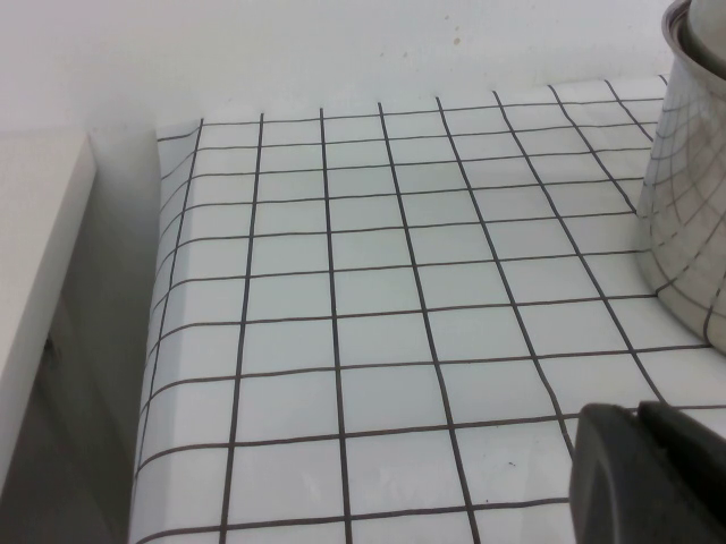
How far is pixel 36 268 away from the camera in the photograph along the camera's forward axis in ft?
1.29

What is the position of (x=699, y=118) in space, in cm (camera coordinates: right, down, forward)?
(14.6, -7.0, 29.5)

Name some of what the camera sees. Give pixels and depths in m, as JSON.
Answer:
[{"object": "white ledge", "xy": [33, 285], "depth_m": 0.382}]

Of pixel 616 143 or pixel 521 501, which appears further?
pixel 616 143

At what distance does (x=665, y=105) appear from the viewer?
33.6cm

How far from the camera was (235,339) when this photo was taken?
13.38 inches

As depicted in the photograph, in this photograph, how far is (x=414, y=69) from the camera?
53.1 centimetres

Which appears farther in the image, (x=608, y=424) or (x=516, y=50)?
(x=516, y=50)

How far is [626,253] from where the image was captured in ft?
1.26

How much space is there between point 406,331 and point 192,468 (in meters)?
0.12

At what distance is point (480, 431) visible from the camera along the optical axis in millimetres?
294

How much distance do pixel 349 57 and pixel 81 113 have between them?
0.20 meters

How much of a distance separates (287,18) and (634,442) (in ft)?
1.50

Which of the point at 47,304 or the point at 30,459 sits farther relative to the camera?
the point at 30,459

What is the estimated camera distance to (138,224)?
0.56m

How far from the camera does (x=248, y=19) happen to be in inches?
19.16

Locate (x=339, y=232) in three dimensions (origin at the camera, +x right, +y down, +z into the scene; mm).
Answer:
(-11, -29, 405)

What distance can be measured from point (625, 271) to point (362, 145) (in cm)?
20.3
